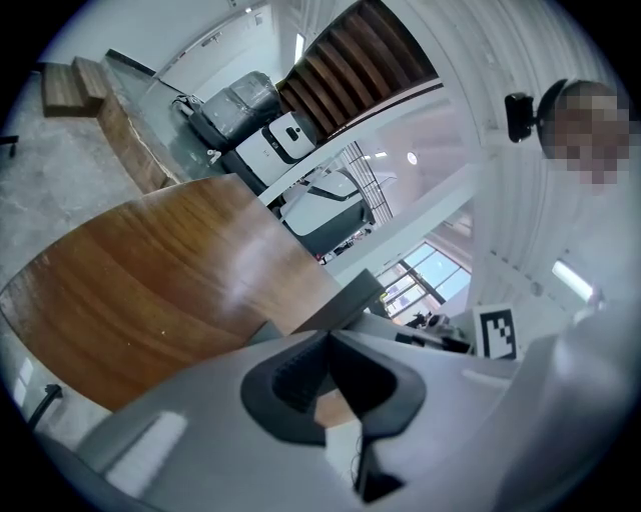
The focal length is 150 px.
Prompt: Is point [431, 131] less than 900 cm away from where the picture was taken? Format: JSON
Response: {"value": true}

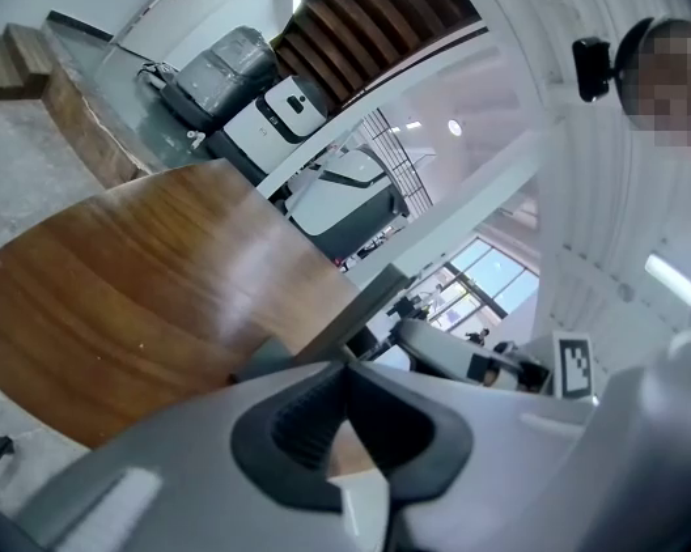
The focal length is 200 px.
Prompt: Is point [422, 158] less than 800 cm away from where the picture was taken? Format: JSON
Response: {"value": true}

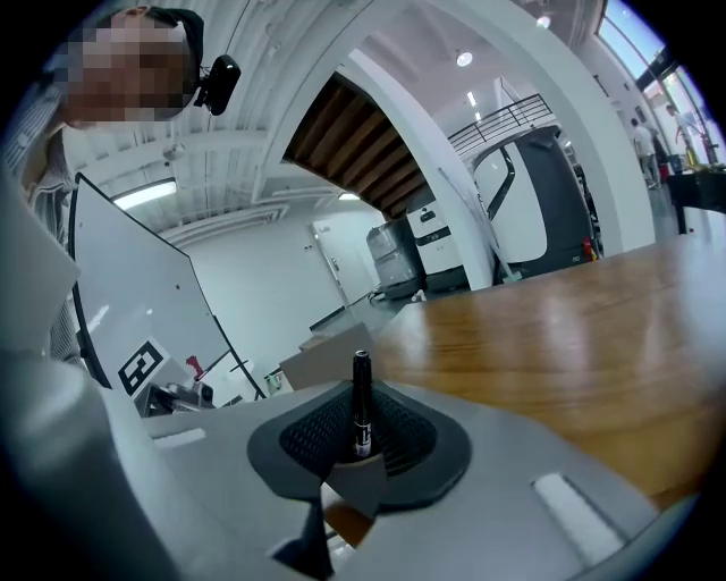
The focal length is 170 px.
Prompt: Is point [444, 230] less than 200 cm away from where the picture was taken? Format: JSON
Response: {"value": true}

